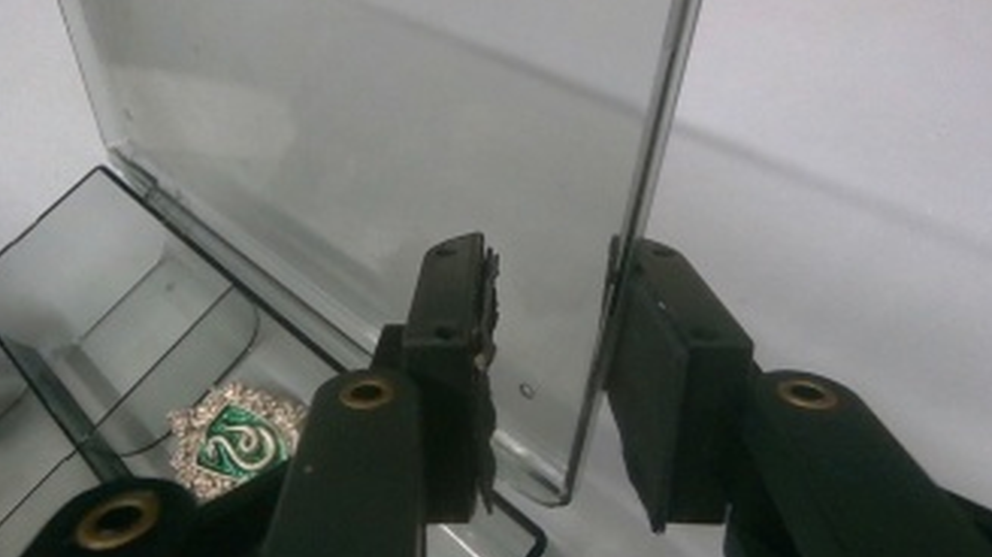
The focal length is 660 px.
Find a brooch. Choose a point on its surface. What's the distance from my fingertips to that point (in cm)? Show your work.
Where the fingertips would meet: pixel (534, 307), depth ≈ 11.2 cm
Brooch: pixel (237, 434), depth ≈ 19.5 cm
Ahead = object depth - fingertip depth = 19.5 - 11.2 = 8.3 cm
Right of the fingertips ≈ -8.2 cm
Down from the fingertips ≈ 4.4 cm
Distance = √(ahead² + right² + down²) = √(8.3² + (-8.2)² + 4.4²) = 12.5 cm
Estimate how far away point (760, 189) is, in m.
0.201
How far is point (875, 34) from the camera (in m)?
0.221
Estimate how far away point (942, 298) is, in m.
0.171
